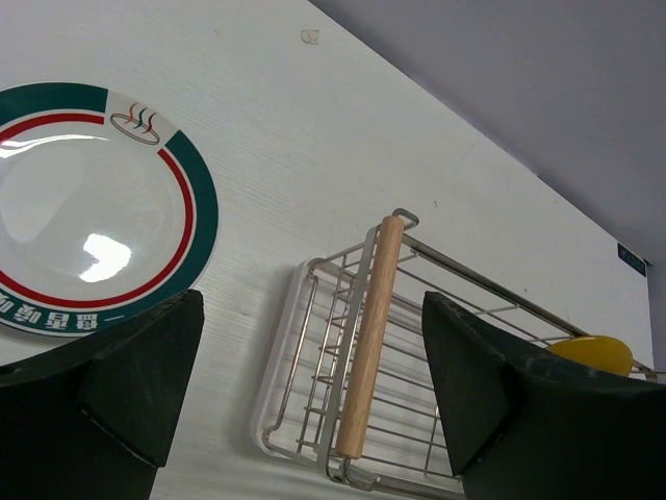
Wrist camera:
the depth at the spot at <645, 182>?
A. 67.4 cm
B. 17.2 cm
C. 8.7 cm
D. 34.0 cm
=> A
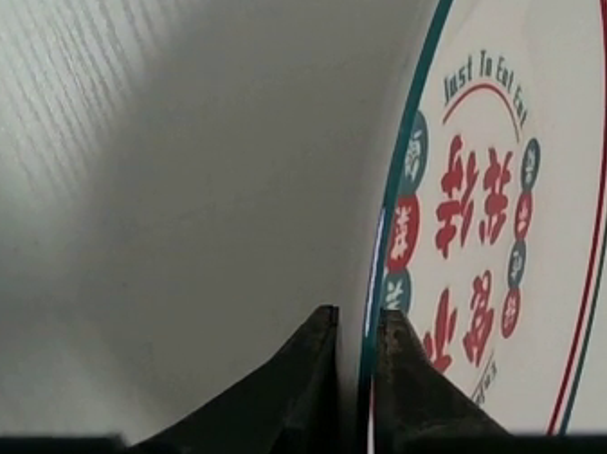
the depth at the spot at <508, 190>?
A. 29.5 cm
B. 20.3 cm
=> B
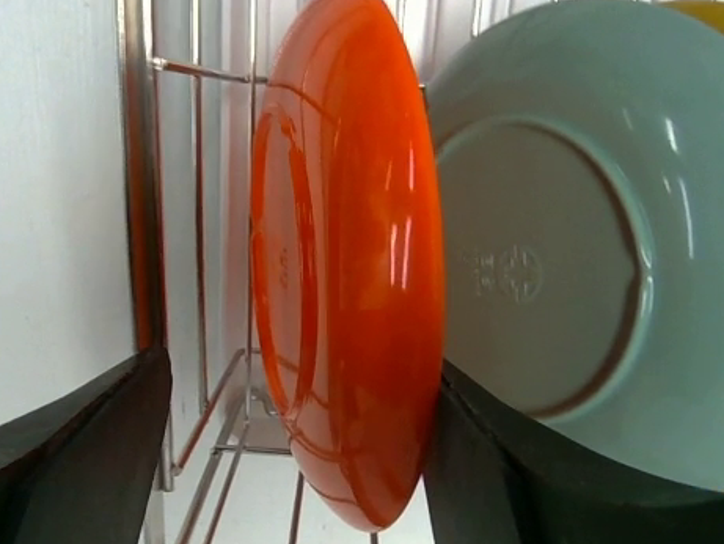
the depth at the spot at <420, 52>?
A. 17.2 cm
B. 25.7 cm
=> B
